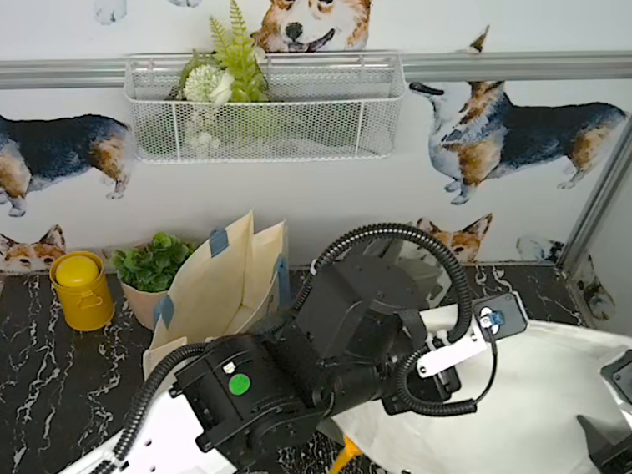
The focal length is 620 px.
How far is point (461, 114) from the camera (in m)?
1.037
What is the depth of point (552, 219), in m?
1.202
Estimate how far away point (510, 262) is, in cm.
128.7
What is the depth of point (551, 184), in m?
1.140
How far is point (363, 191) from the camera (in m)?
1.150
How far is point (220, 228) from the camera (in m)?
0.965
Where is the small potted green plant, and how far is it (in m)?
(146, 273), 1.045 m
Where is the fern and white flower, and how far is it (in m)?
(214, 79), 0.840 m
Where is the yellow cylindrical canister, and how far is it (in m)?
(85, 297), 1.081 m
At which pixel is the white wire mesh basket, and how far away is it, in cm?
(315, 108), 86.3 cm
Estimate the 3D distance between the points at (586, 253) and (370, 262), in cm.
98.3
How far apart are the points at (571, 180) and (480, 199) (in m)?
0.162
